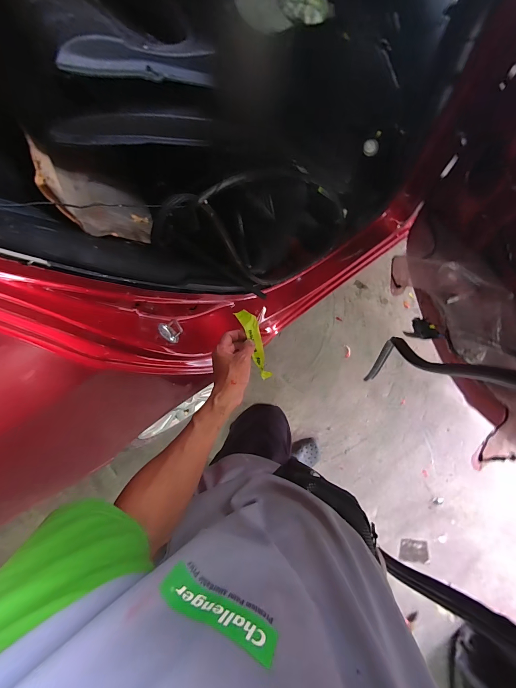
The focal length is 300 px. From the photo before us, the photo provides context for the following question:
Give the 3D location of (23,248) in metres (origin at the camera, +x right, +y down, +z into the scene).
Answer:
(-0.311, -0.127, 0.397)

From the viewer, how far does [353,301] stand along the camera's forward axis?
140.4cm

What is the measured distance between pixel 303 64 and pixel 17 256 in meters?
1.11

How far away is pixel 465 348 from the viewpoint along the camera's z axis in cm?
71.0

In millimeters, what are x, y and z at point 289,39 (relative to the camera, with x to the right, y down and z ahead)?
(101, -967, 948)

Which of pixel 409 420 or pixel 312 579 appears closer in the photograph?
pixel 312 579

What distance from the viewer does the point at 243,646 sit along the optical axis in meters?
0.19

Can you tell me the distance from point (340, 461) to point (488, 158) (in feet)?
3.70

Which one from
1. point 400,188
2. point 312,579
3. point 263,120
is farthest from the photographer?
point 263,120

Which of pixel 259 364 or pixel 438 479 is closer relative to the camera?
pixel 259 364

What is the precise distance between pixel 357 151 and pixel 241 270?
0.65 meters

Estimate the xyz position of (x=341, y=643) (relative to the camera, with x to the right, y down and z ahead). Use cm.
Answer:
(6.7, 24.1, 24.0)

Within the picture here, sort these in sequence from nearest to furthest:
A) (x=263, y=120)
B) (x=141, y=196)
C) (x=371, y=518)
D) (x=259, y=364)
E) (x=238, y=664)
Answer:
(x=238, y=664) → (x=259, y=364) → (x=141, y=196) → (x=263, y=120) → (x=371, y=518)

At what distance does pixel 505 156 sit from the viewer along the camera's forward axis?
584 mm

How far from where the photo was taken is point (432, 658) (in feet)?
3.79

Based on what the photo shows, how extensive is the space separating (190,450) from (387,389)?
3.670ft

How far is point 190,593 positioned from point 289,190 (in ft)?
3.02

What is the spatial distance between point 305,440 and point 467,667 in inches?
38.45

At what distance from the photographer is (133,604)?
0.639ft

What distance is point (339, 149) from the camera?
109.6cm

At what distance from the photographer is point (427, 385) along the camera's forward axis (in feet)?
4.31

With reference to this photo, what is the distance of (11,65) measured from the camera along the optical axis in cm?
51.9

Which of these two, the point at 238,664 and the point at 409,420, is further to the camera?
the point at 409,420
